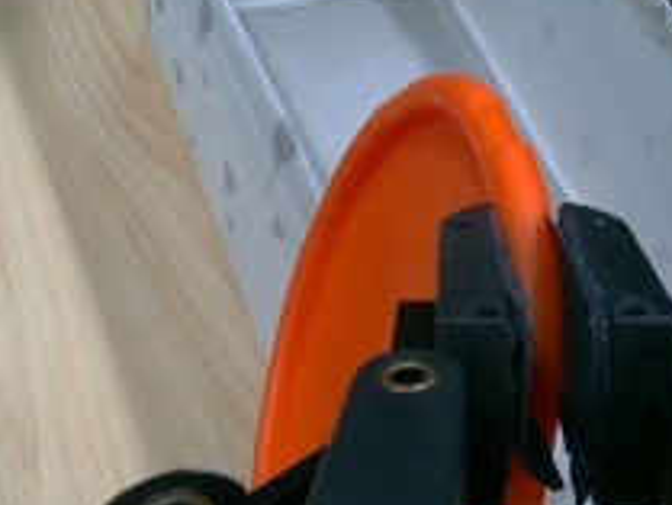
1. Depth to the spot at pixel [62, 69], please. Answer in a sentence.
The camera's distance to the spot at pixel [62, 69] comes out to 0.530m.
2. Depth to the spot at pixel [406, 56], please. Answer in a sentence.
The camera's distance to the spot at pixel [406, 56] comes out to 0.581m.
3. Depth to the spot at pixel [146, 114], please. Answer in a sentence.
The camera's distance to the spot at pixel [146, 114] comes out to 0.524m.
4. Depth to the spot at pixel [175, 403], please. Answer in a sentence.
The camera's distance to the spot at pixel [175, 403] comes out to 0.437m.
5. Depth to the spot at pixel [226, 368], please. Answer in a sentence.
The camera's distance to the spot at pixel [226, 368] comes out to 0.450m.
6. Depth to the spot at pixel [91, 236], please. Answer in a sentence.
The camera's distance to the spot at pixel [91, 236] comes out to 0.477m.
